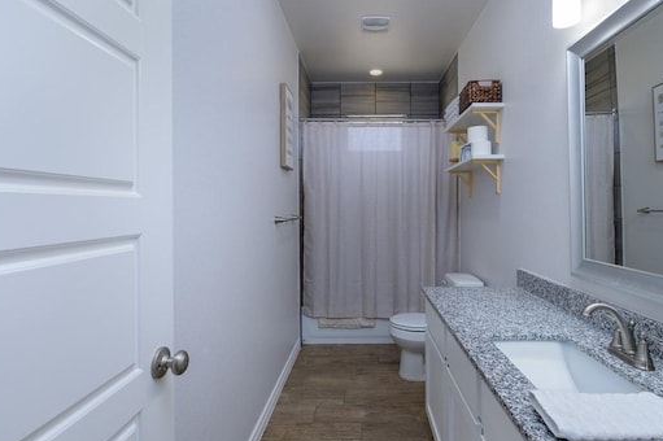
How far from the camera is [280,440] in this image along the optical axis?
190cm

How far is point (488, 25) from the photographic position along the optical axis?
216 centimetres

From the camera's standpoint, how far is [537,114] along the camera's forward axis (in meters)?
1.54

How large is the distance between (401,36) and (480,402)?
251cm

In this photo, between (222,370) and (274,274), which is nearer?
(222,370)

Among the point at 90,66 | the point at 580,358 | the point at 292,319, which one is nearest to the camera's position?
the point at 90,66

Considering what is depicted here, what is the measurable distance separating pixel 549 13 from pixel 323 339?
2801 millimetres

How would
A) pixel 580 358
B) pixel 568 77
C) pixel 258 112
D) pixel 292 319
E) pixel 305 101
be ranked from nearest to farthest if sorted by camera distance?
pixel 580 358 → pixel 568 77 → pixel 258 112 → pixel 292 319 → pixel 305 101

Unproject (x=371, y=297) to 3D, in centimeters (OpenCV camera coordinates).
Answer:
(37, 68, 316)

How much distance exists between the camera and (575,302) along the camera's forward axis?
1.27 meters

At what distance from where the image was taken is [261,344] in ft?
6.45

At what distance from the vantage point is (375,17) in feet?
7.79

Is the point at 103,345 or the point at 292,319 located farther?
the point at 292,319

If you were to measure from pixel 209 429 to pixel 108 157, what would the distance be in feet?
3.51

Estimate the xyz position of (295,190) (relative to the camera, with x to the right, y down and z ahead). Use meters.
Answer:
(-0.28, -0.25, 2.91)

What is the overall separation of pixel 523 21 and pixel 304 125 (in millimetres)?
1902

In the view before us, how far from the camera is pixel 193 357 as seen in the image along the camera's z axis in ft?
3.90

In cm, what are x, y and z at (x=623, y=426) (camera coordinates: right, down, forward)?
(52, 37, 61)

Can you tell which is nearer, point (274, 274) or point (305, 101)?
point (274, 274)

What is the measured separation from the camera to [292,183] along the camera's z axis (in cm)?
280

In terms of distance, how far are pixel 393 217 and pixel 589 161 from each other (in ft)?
6.46

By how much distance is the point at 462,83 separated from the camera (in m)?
2.75

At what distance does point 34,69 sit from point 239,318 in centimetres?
126
